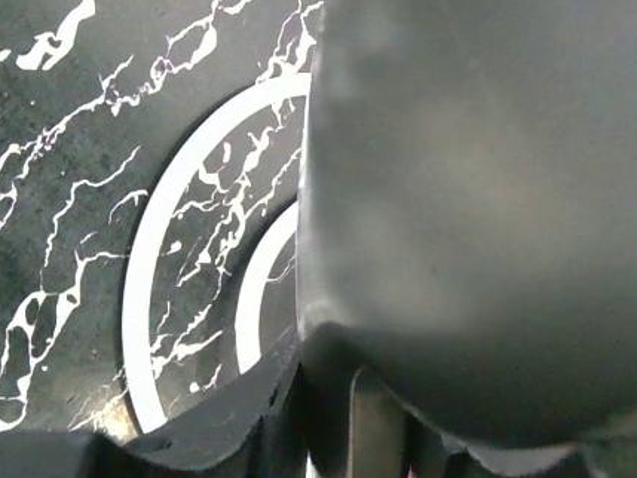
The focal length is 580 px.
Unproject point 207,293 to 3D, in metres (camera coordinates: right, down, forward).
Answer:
(-0.070, 0.034, 0.371)

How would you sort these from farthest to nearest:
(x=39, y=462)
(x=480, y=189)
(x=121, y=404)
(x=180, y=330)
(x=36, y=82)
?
1. (x=180, y=330)
2. (x=121, y=404)
3. (x=36, y=82)
4. (x=480, y=189)
5. (x=39, y=462)

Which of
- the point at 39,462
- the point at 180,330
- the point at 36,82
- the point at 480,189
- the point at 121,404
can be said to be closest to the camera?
the point at 39,462

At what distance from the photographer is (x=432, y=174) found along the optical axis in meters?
0.065

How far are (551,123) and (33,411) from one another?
320 mm

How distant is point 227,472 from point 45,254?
0.275 meters

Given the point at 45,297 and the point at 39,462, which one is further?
the point at 45,297

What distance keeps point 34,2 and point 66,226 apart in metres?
0.109

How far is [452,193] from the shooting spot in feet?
0.207

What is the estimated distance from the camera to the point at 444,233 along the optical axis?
2.53 inches

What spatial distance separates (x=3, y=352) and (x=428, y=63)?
0.294m

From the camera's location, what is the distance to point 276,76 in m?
0.397

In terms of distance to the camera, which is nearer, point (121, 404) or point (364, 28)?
point (364, 28)

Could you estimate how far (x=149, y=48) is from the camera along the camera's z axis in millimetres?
335

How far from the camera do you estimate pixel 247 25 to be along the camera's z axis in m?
0.377

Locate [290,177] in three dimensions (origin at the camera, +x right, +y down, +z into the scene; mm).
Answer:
(-19, -43, 411)

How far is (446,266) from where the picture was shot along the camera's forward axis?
64mm

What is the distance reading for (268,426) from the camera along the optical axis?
3.16 inches

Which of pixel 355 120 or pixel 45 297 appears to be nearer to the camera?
pixel 355 120

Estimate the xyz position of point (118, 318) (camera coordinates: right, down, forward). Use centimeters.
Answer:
(-11.2, 4.5, 33.3)

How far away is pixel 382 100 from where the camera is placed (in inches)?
2.78

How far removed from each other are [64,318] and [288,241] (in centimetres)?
15.7

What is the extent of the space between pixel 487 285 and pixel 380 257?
0.67 inches
